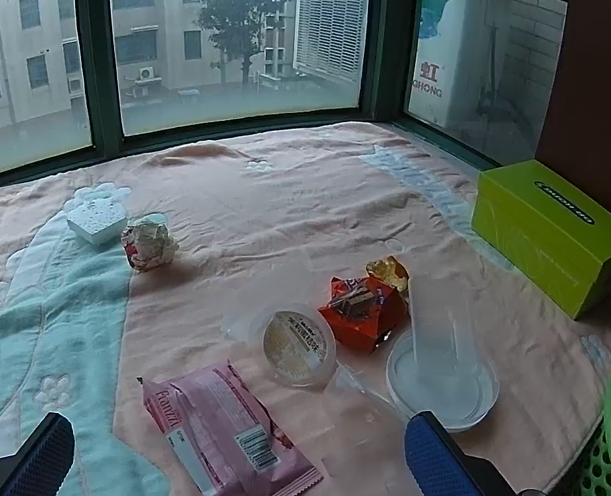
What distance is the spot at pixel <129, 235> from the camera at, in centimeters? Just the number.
38.6
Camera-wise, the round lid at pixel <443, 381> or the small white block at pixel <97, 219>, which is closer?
round lid
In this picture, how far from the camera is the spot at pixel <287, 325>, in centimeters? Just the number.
31.9
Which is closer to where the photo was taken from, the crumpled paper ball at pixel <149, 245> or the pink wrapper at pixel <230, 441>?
pink wrapper
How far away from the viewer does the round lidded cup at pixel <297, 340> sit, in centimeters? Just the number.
31.5
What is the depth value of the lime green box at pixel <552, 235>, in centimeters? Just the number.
42.3
